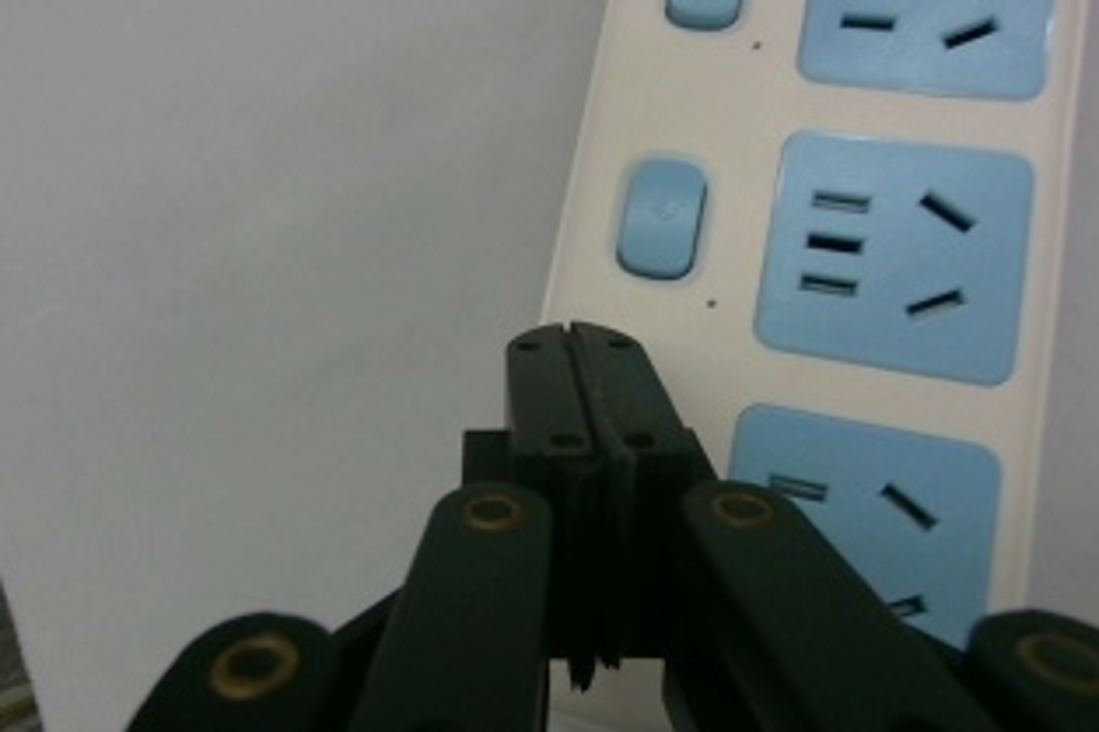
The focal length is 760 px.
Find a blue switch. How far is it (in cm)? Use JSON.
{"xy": [659, 218], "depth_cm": 11.4}
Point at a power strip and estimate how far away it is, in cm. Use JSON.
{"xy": [883, 246], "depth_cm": 10.8}
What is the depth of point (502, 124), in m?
0.157
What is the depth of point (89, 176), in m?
0.176
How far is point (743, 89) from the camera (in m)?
0.117
